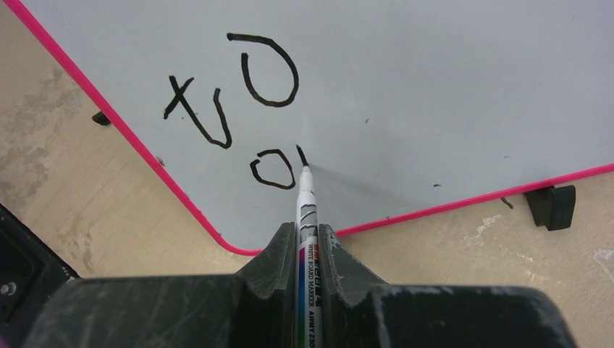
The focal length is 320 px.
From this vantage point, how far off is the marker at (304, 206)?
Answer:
about 148 millimeters
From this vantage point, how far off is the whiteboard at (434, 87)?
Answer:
about 161 millimeters
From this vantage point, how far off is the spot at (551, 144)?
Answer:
about 180 millimeters
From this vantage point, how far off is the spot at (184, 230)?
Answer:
about 297 millimeters
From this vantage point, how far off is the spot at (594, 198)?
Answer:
about 210 millimeters
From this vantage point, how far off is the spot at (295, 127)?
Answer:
about 179 millimeters
